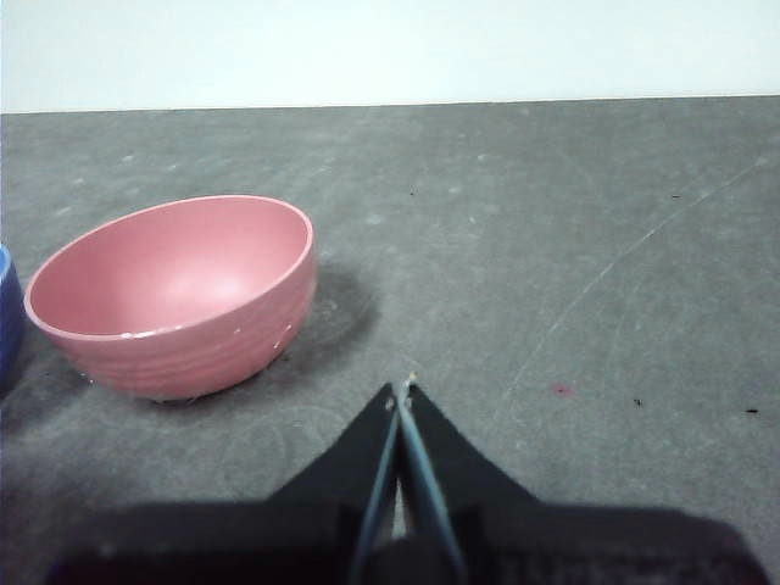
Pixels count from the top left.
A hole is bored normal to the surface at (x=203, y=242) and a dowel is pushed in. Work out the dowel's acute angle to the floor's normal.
69 deg
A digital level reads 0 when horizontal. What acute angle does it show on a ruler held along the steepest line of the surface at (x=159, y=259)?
69 deg
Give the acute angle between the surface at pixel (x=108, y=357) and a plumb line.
8 deg
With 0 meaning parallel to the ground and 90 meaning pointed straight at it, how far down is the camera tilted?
34 deg
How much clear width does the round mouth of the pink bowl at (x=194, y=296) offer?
6 inches
